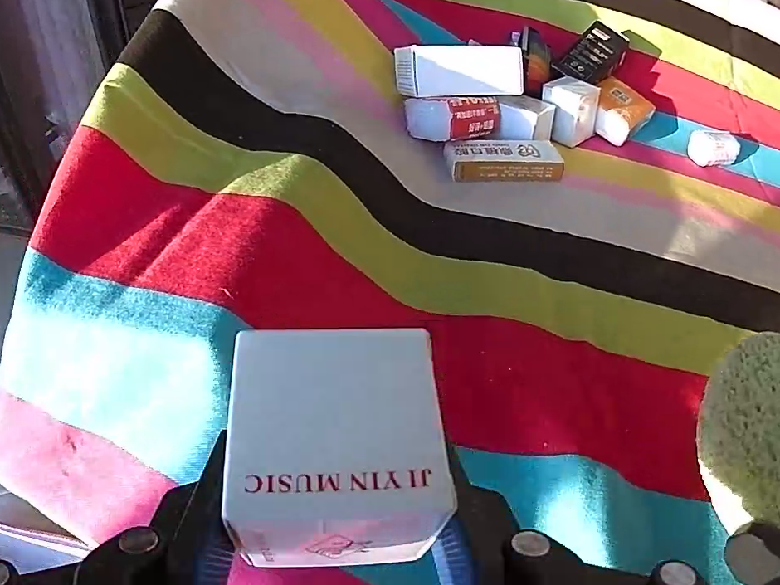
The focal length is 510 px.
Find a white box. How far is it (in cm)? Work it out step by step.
Position in the image: (336, 443)
Endpoints: (226, 449), (446, 447)
Size in pixels = sqrt((446 - 226)^2 + (449 - 447)^2) = 220 px
True size ≈ 4.0 cm
Distance = focal length * true size / size in pixels = 510 * 4.0 / 220 = 9.3 cm
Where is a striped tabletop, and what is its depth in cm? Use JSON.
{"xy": [506, 252], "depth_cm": 26.3}
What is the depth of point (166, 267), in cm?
19.3
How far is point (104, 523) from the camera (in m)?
0.166
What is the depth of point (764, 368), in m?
0.105
